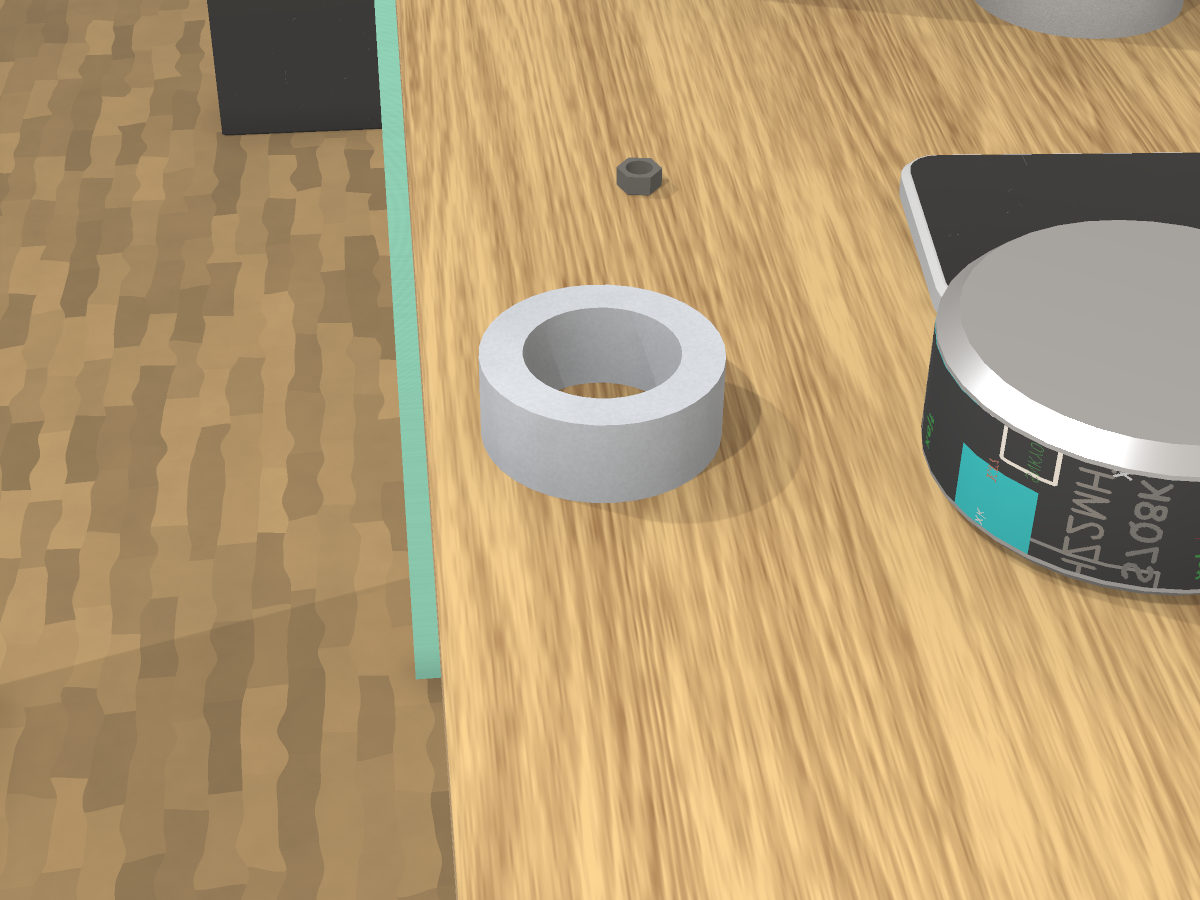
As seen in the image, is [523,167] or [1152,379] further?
[523,167]

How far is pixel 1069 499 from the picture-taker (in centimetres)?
36.8

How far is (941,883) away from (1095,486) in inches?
3.22

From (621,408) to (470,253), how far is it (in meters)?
0.095

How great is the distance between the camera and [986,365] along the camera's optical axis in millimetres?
377

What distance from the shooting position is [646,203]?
0.491m

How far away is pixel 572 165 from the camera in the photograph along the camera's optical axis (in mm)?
506

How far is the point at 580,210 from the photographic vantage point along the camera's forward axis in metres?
0.488

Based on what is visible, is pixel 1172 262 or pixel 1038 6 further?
pixel 1038 6

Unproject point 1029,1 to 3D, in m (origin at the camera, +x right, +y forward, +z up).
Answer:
(0.119, 0.565, 0.124)

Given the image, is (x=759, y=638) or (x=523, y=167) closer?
(x=759, y=638)

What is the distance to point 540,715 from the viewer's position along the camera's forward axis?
353 millimetres

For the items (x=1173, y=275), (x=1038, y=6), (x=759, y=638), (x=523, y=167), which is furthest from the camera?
(x=1038, y=6)

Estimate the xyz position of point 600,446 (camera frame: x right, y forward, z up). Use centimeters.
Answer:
(0.0, 39.1, 0.1)

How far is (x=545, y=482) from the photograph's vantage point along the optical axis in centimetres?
40.0

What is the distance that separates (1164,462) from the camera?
35.8 centimetres

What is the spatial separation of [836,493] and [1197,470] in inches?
2.90

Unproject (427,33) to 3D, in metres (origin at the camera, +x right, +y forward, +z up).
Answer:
(-0.048, 0.563, 0.115)

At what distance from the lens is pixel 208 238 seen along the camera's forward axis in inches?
88.98

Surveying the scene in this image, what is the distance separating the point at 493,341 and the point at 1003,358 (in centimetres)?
10.2

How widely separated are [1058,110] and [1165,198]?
61mm

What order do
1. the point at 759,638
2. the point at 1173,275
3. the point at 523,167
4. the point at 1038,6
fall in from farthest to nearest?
1. the point at 1038,6
2. the point at 523,167
3. the point at 1173,275
4. the point at 759,638

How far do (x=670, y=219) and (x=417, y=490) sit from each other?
111.3 centimetres
